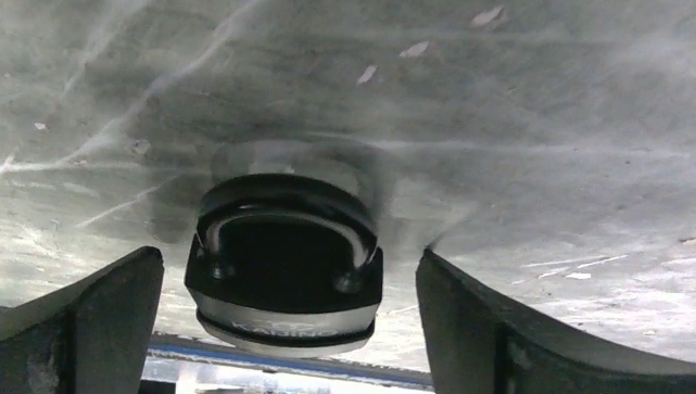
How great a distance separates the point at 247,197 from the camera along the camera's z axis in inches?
3.79

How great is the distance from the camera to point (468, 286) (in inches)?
4.37

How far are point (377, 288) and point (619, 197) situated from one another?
61 millimetres

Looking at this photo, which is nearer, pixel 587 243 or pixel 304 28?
pixel 304 28

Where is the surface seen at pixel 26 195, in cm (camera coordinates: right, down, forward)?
(-8.8, 0.0, 12.1)

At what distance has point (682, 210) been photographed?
11.7cm

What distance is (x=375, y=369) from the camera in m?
0.448

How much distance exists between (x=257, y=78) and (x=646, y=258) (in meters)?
0.132

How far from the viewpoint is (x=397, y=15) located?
0.213 ft

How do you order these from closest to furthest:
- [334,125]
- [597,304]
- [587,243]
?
1. [334,125]
2. [587,243]
3. [597,304]

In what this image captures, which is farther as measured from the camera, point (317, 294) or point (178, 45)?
point (317, 294)

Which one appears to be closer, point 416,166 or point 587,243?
point 416,166

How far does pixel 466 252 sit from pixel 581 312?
3.79 inches

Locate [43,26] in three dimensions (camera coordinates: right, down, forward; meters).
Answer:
(-0.046, -0.026, 0.067)

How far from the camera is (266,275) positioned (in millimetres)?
120

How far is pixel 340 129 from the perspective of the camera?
9.0cm

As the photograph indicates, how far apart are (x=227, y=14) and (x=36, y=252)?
0.151 metres

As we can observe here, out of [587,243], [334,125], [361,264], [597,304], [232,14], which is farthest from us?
[597,304]

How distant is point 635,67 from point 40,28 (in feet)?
0.295

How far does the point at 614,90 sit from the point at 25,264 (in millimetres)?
209

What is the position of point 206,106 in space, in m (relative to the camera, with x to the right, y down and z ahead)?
(-0.026, -0.016, 0.084)

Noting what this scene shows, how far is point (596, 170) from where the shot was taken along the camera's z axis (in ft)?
0.332

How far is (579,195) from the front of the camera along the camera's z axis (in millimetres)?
111
